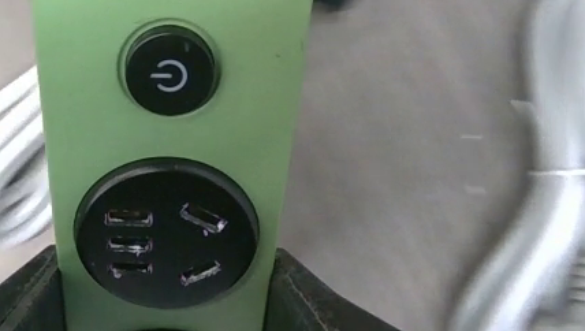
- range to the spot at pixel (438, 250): 10.0 in
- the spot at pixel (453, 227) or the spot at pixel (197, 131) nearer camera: The spot at pixel (197, 131)
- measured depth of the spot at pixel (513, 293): 9.1 in
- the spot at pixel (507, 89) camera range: 10.1 in
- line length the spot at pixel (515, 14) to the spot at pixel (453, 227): 3.5 in
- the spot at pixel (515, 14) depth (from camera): 10.1 in
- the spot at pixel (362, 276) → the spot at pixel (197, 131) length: 6.2 in
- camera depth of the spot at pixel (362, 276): 9.8 in
